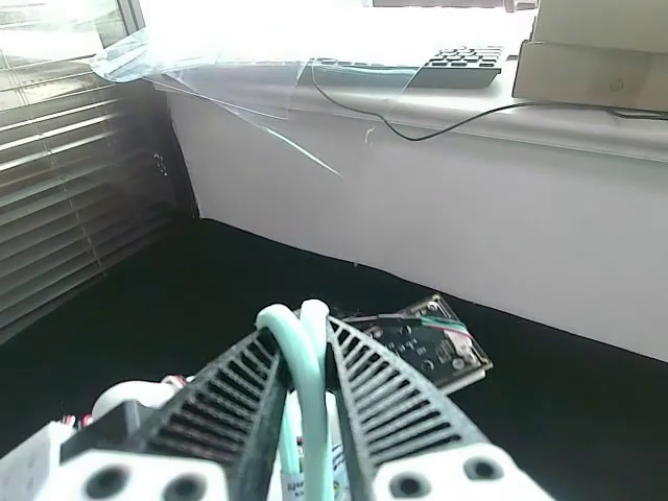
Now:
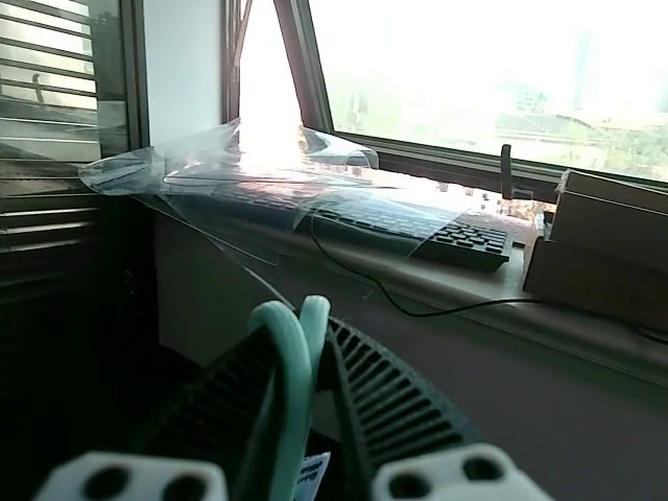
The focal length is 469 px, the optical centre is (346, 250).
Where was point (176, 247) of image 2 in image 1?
[195, 124]
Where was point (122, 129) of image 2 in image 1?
[116, 15]
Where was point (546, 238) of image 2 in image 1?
[531, 41]
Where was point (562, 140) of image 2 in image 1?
out of view
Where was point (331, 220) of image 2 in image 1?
[330, 66]
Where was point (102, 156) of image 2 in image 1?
[104, 46]
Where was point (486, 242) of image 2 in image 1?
[481, 59]
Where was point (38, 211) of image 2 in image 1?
[63, 111]
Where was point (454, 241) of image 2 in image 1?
[449, 63]
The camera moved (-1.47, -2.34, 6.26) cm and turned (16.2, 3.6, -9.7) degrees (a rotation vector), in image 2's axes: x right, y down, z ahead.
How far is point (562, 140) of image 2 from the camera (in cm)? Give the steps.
Same point in image 1: out of view, so can't triangulate
Estimated depth ≈ 86.3 cm
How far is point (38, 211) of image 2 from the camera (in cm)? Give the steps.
Same point in image 1: (63, 111)
Lens distortion: small
Without the rotation = (63, 111) rotated by (-16.2, -3.6, 9.7) degrees = (55, 198)
Disparity in x = 55 - 38 = 17 px
Pixels from centre = 55 - 346 = -291 px
Depth = (focal length * move right - pixels from centre * move ahead) / disparity = (469 * (-1.47) - (-291) * 6.26) / 17 = (-689.43 - (-1821.66)) / 17 = 1132.23 / 17 = 66.6 cm
